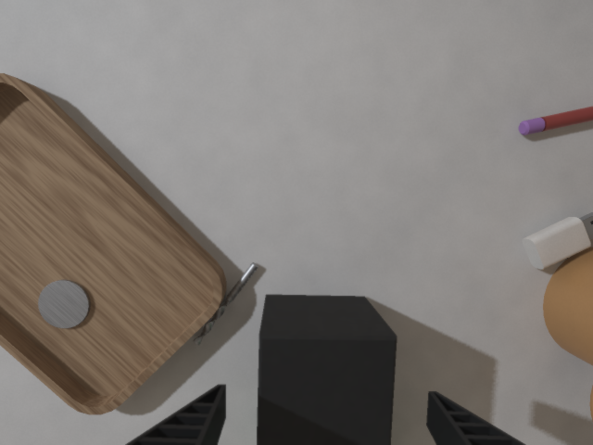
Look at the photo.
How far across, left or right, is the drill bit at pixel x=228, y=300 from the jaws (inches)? 1.9 inches left.
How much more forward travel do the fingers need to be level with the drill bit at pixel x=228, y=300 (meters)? 0.052 meters.
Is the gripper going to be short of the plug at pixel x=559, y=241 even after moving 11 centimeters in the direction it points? No.
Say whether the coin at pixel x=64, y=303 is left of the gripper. Yes.
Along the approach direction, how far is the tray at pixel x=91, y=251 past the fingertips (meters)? 0.049 meters.
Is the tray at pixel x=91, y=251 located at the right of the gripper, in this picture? No.
